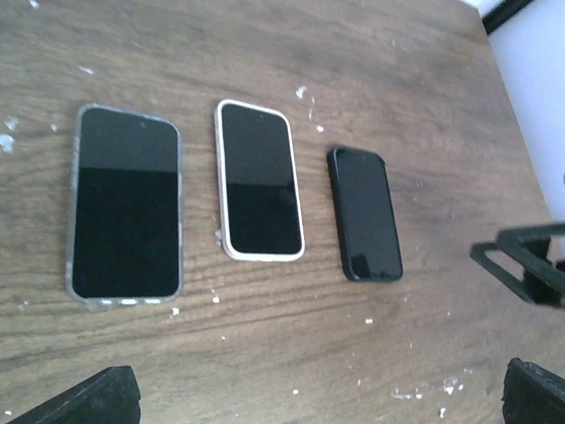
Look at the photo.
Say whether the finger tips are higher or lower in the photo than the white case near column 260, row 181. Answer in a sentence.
The finger tips are lower in the photo.
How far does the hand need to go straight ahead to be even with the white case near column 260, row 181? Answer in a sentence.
Along where the gripper points, the separation between its tips and the white case near column 260, row 181 is 27.6 cm.
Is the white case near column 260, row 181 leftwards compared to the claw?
yes
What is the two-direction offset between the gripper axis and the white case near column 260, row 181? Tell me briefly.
Move 5.3 cm left and 2.6 cm down.
